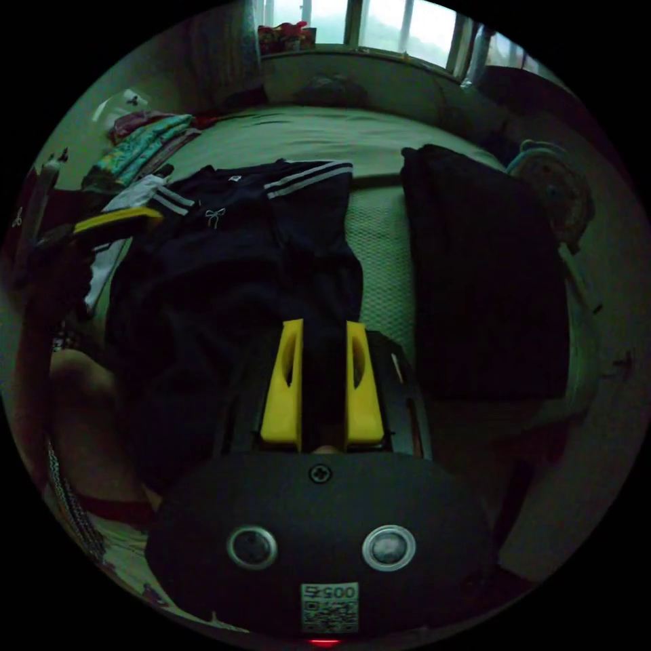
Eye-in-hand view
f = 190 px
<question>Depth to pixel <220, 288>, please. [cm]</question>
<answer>The depth is 22.2 centimeters.</answer>
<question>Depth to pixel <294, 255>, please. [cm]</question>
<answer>The depth is 22.7 centimeters.</answer>
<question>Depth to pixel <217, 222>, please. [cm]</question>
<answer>The depth is 26.3 centimeters.</answer>
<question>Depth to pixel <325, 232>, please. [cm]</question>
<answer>The depth is 23.9 centimeters.</answer>
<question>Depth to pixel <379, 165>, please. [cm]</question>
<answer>The depth is 33.2 centimeters.</answer>
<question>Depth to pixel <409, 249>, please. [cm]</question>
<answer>The depth is 25.0 centimeters.</answer>
